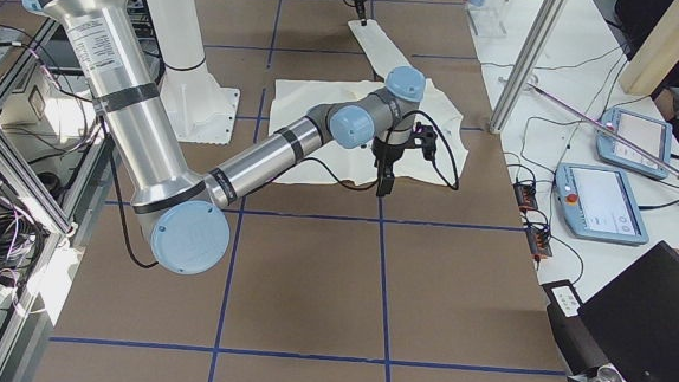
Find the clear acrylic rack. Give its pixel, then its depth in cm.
(486, 7), 195.6 cm
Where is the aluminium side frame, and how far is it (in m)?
(15, 182), 1.750 m
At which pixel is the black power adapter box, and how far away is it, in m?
(577, 340), 1.076 m
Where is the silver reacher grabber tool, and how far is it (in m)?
(600, 125), 1.583 m
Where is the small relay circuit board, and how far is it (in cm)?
(525, 194), 137.3 cm
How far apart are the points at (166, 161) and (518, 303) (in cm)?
91.4
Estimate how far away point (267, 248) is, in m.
1.184
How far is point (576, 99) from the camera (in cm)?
170.4
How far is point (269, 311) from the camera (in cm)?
107.5
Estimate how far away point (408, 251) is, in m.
1.182
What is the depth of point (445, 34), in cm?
178.0
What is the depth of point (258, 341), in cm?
103.1
